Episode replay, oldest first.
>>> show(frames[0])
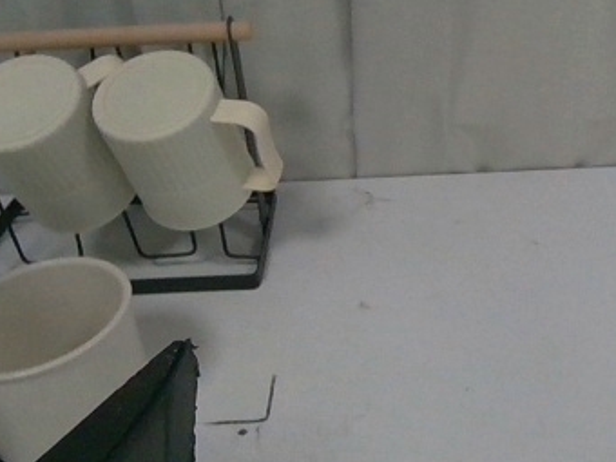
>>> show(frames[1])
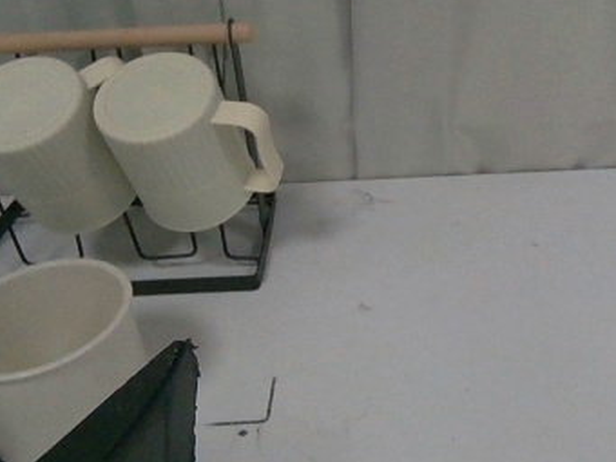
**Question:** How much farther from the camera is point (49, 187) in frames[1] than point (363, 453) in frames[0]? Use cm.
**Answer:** 6.4cm

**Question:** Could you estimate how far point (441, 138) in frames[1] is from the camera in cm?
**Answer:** around 62.2cm

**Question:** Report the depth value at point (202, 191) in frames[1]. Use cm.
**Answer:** around 48.0cm

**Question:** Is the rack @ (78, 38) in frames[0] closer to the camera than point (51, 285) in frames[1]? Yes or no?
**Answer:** no

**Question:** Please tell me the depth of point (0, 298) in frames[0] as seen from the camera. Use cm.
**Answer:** around 42.6cm

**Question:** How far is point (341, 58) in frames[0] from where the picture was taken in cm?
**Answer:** around 57.4cm

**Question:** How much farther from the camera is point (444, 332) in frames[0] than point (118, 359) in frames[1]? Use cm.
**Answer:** 8.6cm

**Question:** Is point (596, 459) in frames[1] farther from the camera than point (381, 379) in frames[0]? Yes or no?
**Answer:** no

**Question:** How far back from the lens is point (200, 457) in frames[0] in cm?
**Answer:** around 42.1cm

